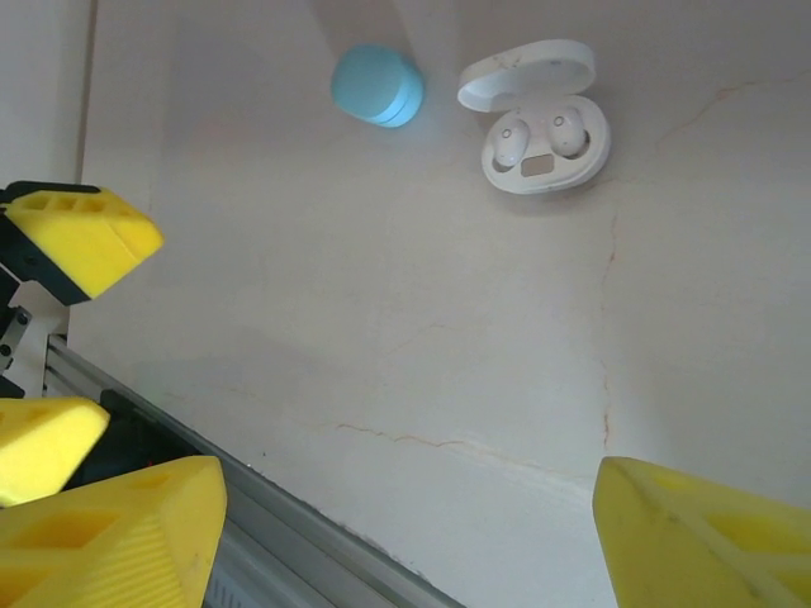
Hey, can you tell me if the light blue oval case at (378,88) is narrower than 3 centimeters?
Nope.

To get the white charging case at (534,79) over to the light blue oval case at (378,88), would it have to go right or left in the image?
left

